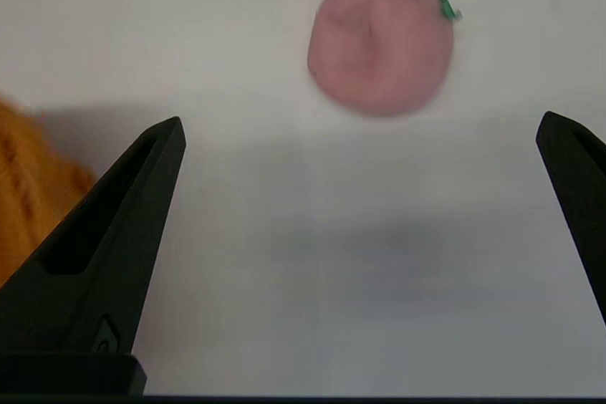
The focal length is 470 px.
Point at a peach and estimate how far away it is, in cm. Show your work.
Position in the image: (381, 38)
Edge pixels: (317, 11), (448, 67)
Size in the image = √((448 - 317)² + (67 - 11)²) = 142 px
Actual size ≈ 7.9 cm
Depth = focal length · actual size / size in the image = 470 · 7.9 / 142 = 26.1 cm
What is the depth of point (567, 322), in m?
0.27
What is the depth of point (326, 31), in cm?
24.6
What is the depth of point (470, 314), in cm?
26.8
